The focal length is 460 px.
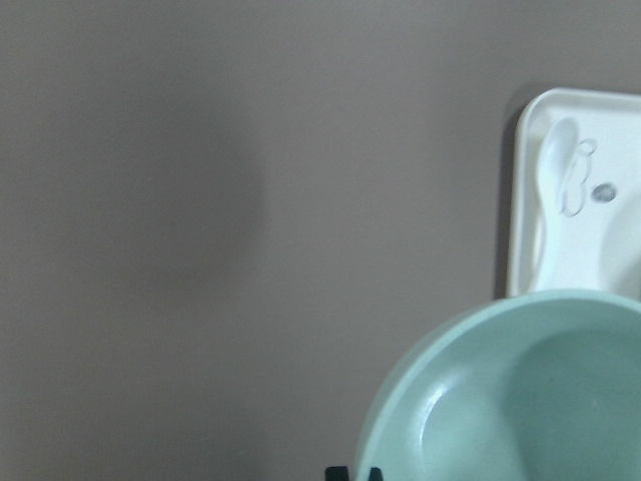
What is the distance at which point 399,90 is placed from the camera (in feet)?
1.060

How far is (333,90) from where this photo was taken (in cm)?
30.7

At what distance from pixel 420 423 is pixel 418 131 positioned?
0.210 meters

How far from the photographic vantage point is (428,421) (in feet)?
0.631

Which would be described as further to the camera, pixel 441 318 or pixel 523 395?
pixel 441 318

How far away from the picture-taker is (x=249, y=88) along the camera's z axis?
0.290 metres

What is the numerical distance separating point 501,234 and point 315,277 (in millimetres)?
154

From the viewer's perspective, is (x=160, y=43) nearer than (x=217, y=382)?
Yes

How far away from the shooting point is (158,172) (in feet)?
0.907

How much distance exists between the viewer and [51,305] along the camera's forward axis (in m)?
0.264

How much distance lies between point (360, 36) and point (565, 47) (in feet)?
0.582

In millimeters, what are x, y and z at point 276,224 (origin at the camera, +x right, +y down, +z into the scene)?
(-28, -11, 304)

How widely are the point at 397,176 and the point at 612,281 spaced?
0.751 feet

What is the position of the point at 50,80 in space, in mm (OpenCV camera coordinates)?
(-147, -88, 253)

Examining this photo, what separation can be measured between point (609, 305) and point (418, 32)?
0.230 m

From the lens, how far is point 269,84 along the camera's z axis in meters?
0.293

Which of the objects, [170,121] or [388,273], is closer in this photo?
[170,121]

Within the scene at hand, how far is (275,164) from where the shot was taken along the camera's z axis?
30.0cm

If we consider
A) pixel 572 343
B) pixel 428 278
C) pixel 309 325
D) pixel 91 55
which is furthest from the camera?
pixel 428 278

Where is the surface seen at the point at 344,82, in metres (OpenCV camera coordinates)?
(0.016, -0.106, 0.309)

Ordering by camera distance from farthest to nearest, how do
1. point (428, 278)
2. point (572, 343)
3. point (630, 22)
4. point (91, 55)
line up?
1. point (630, 22)
2. point (428, 278)
3. point (91, 55)
4. point (572, 343)

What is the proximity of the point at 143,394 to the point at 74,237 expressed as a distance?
0.338 ft

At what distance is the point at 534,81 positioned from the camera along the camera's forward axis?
1.179 feet
